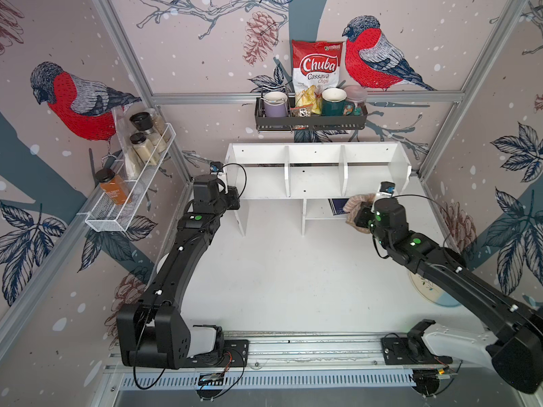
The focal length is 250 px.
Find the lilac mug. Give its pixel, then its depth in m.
(276, 102), 0.805 m
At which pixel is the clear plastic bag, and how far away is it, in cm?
(133, 166), 71.6 cm
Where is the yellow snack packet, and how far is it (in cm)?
(309, 100), 86.1 cm
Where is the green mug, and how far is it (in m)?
(334, 102), 0.816 m
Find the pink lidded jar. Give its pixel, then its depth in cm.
(357, 94), 86.0 cm
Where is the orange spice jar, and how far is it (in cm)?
(116, 188), 67.4 cm
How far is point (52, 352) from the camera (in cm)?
58.0
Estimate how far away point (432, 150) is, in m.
1.16
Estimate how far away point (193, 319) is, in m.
0.81
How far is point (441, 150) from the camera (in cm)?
113.2
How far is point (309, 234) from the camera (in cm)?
101.7
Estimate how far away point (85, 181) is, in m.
0.70
